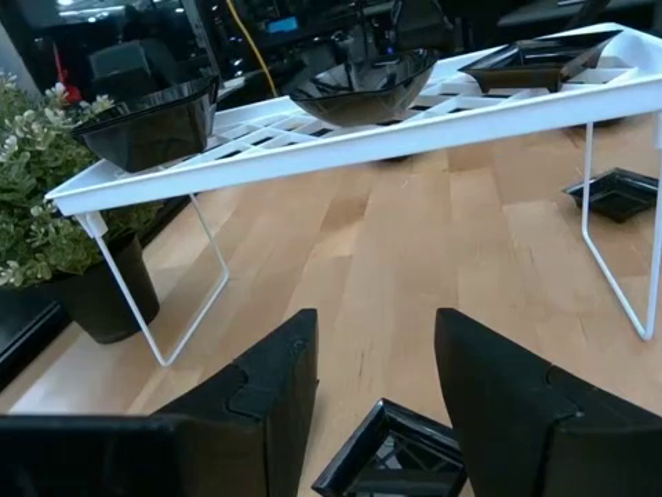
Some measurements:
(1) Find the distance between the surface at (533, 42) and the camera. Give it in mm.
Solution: 276 mm
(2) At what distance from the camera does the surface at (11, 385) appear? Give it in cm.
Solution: 37.7 cm
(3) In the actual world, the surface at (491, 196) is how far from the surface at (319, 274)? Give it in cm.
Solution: 19.7 cm
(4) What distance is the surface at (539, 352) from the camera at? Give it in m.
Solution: 0.268 m
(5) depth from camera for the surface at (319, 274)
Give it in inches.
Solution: 16.1 in
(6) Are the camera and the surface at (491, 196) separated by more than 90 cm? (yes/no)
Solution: no
